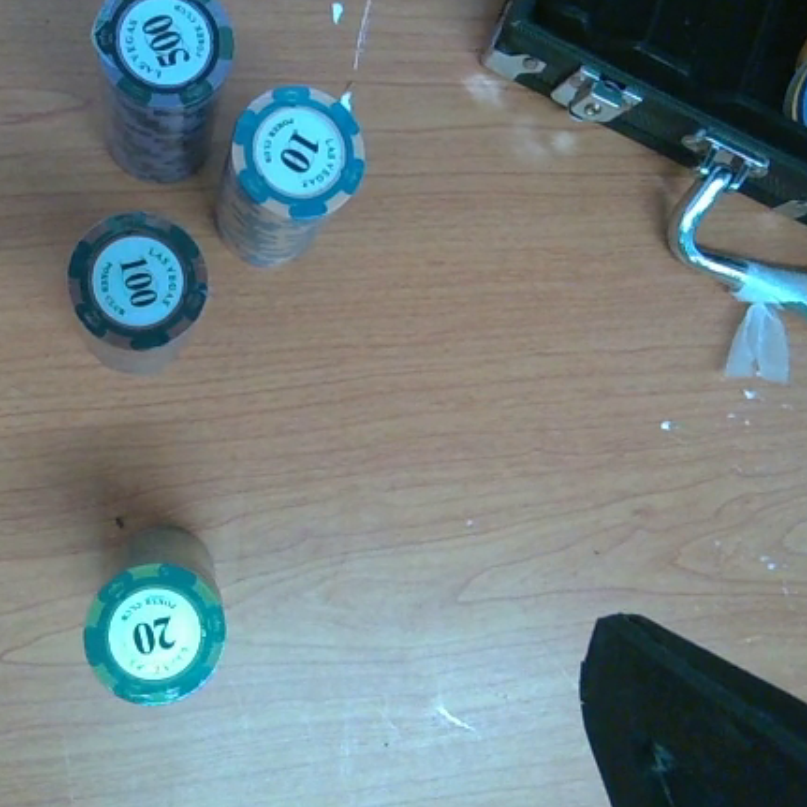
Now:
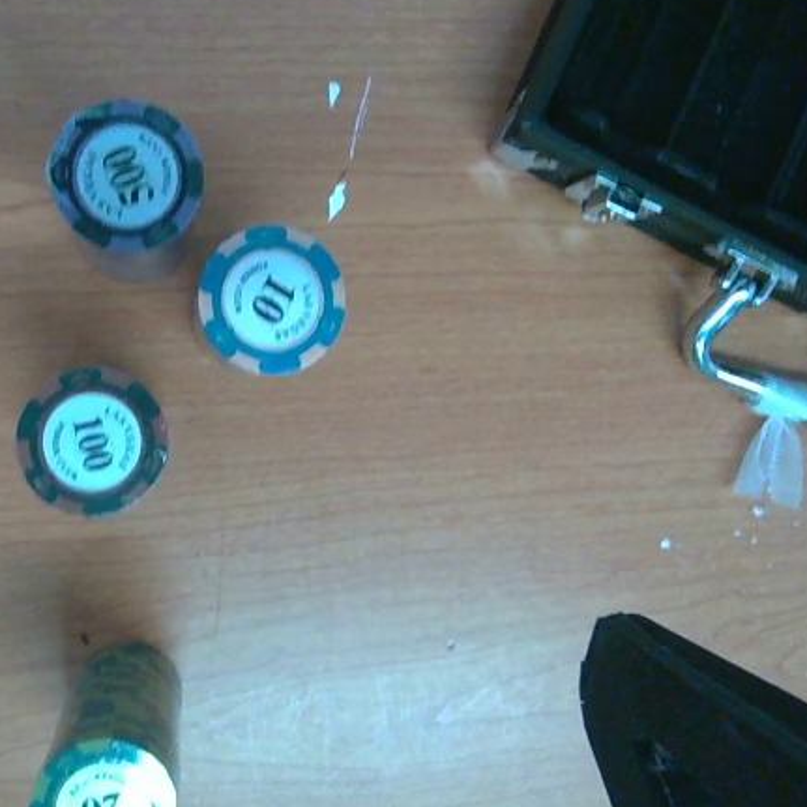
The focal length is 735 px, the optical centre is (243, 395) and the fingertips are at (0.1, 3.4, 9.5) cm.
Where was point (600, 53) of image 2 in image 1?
out of view
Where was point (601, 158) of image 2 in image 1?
[584, 52]
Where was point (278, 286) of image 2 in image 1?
[303, 140]
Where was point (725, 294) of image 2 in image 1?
[704, 182]
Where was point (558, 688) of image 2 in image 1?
[573, 566]
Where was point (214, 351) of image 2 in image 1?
[244, 212]
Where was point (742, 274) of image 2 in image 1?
[718, 162]
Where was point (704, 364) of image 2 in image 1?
[689, 251]
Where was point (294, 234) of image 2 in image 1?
[316, 94]
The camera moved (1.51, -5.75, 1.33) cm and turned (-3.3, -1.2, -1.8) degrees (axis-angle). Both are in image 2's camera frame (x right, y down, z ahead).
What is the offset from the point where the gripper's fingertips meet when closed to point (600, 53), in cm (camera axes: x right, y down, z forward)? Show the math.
Match in image 1: out of view, so can't triangulate
Depth ≈ 25.3 cm
Right of the camera ≈ 12.4 cm
Down from the camera ≈ -11.9 cm
Offset = (right, down, depth) − fingertips = (12.4, -11.9, 25.3) − (0.1, 3.4, 9.5) = (12.3, -15.3, 15.8) cm
Between the fingers? no
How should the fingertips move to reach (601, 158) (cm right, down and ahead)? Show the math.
Match in image 1: (584, 52)
Lens distortion: small
With the camera's turn undone = (584, 52) rotated by (3.3, 1.2, 1.8) degrees = (625, 7)
Disparity in y = 7 − 158 = -151 px
Pixels from centre = 7 − 395 = -388 px
Depth = (focal length × move down − pixels from centre × move ahead) / disparity = (735 × (-5.75) − (-388) × 1.33) / (-151) = (-4226.25 − (-516.04)) / (-151) = -3710.21 / (-151) = 24.6 cm
Right of the camera = (x − centre x) × depth / focal length = (601 − 243) × 24.6 / 735 = 12.0 cm
Down from the camera = (y − centre y) × depth / focal length = (158 − 395) × 24.6 / 735 = -7.9 cm
Offset = (right, down, depth) − fingertips = (12.0, -7.9, 24.6) − (0.1, 3.4, 9.5) = (11.9, -11.3, 15.1) cm
Between the fingers? no
